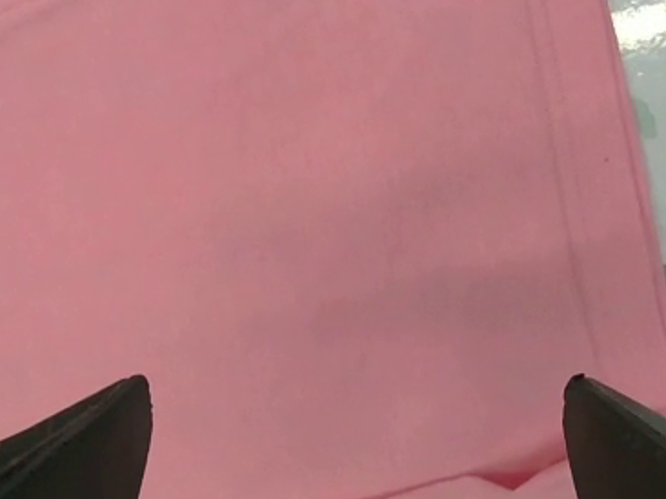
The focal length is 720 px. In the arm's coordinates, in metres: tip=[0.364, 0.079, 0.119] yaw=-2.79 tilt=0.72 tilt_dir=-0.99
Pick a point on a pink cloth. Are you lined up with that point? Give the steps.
Pink cloth: at (288, 157)
Going straight down, the gripper lands at: (418, 308)
Offset right in the picture ≈ -0.046 m
Offset up in the picture ≈ 0.052 m
Picture right, in the arm's axes = (cos(yaw), sin(yaw)) = (cos(-2.79), sin(-2.79)) = (-0.939, -0.344)
Picture up, in the arm's axes = (-sin(yaw), cos(yaw)) = (0.344, -0.939)
Move = offset right × picture right + offset up × picture up = -0.046 × (-0.939, -0.344) + 0.052 × (0.344, -0.939) = (0.061, -0.033) m
Target = tip + move = (0.364, 0.079) + (0.061, -0.033) = (0.425, 0.046) m
Distance to move = √(0.061² + (-0.033)²) = 0.069 m
Lined up (within 0.02 m)? 0.069 ≥ 0.02, so no
